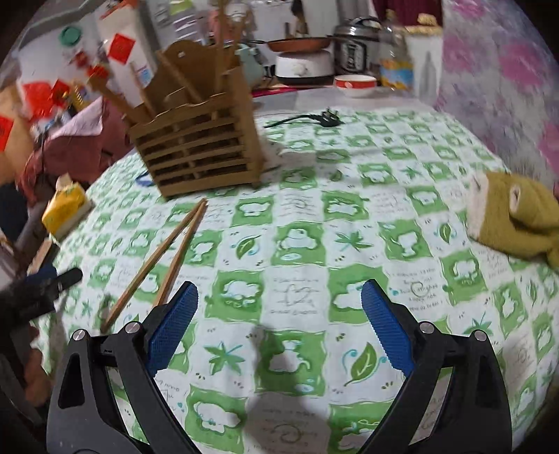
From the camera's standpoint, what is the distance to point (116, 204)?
0.30 metres

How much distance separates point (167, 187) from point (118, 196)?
16.2 cm

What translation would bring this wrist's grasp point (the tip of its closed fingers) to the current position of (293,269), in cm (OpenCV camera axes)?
(0.9, -0.1, 3.4)

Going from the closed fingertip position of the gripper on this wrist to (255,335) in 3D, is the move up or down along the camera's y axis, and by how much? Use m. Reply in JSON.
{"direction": "down", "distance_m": 0.039}

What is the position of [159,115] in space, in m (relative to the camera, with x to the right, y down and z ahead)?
(-0.131, -0.118, 0.187)

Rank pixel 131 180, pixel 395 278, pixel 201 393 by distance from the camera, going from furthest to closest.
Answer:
1. pixel 131 180
2. pixel 395 278
3. pixel 201 393

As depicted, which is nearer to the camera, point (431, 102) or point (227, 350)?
point (227, 350)

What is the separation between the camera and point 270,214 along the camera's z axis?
21.2 cm

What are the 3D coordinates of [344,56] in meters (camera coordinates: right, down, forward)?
(0.233, -0.602, 0.576)

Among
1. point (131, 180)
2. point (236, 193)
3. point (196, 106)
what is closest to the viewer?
point (196, 106)

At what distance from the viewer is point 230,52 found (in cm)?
17.1

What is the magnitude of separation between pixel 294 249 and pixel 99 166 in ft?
6.46

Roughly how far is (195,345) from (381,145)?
0.33 m

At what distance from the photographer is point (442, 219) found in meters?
0.17

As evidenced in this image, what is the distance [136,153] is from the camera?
0.52 meters

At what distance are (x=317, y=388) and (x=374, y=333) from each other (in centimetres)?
5.0

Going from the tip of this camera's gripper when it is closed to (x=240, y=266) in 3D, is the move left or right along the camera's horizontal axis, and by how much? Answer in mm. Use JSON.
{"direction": "left", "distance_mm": 34}

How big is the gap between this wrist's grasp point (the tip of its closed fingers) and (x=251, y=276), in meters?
0.04

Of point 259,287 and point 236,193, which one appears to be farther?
point 236,193

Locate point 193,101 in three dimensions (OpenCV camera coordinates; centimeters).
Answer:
(-10.4, -14.7, 21.3)

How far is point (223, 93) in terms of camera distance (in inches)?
6.87

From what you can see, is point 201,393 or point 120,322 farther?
point 120,322

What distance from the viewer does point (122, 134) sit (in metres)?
1.53

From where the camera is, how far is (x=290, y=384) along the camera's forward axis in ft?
0.34

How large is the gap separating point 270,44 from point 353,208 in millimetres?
739

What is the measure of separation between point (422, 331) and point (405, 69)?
686 mm

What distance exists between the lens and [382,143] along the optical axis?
280 millimetres
